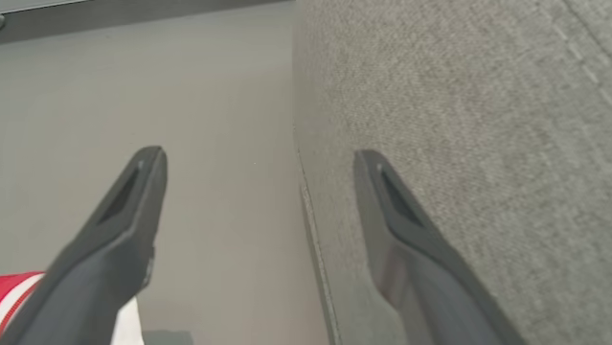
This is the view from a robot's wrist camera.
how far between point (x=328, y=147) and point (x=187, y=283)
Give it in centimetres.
Best guess: 25.2 centimetres.
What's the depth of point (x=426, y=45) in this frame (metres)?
It's 0.137 metres away.
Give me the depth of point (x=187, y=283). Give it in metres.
It's about 0.399 metres away.
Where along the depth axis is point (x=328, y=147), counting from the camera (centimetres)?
Close to 19.8 centimetres.
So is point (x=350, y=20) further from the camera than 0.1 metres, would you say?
Yes.
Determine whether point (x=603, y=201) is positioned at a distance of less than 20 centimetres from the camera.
Yes.
